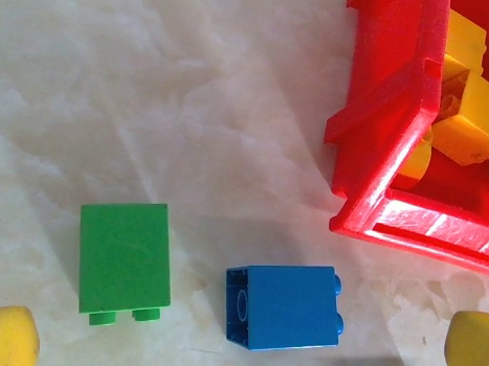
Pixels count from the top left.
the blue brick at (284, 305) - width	1.2in.
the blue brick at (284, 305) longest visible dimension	1.9in.
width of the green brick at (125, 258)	1.2in.
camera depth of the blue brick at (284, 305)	6.4in.
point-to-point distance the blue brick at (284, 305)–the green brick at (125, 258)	2.5in.
